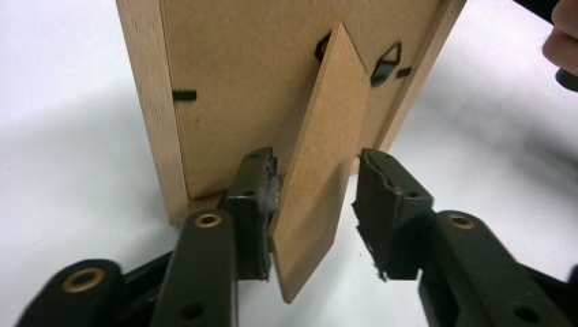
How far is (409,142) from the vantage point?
0.669 ft

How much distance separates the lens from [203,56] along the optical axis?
8.8cm

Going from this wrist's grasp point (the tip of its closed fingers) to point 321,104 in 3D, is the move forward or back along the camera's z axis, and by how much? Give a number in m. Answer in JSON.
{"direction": "back", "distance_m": 0.028}

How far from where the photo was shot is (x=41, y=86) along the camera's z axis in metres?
0.157

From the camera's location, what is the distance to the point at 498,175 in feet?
0.688

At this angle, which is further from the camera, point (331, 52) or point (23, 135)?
point (23, 135)

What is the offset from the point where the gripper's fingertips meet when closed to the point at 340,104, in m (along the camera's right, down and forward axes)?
(0.008, -0.028, -0.009)

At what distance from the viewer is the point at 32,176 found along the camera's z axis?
5.22 inches

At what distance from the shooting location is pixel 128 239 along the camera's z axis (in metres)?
0.129

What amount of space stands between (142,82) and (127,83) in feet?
0.322

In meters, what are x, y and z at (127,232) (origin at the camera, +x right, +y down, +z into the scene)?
(-0.072, 0.030, 0.130)

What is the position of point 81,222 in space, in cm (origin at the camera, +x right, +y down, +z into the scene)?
(-9.0, 2.6, 12.8)

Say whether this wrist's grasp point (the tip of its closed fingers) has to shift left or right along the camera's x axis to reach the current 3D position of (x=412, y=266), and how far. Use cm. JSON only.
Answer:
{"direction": "right", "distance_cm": 2.4}

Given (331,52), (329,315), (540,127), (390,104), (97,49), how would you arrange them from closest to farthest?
(331,52), (329,315), (390,104), (97,49), (540,127)

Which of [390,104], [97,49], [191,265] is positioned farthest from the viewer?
[97,49]

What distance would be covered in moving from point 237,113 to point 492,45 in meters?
0.333

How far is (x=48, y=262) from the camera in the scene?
4.62 inches

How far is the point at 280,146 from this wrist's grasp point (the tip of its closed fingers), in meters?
0.029

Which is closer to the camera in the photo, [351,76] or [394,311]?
[351,76]

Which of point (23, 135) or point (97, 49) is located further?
point (97, 49)

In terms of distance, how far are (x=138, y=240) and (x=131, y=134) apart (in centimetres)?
5.8

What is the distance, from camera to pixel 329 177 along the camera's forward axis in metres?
0.102

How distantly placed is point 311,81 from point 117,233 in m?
0.106

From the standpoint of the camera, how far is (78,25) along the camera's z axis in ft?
0.610

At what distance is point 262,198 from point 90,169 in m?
0.108

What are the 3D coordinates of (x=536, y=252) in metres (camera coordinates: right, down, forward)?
(0.152, 0.055, 0.181)

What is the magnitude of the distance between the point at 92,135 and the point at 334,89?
0.125 m
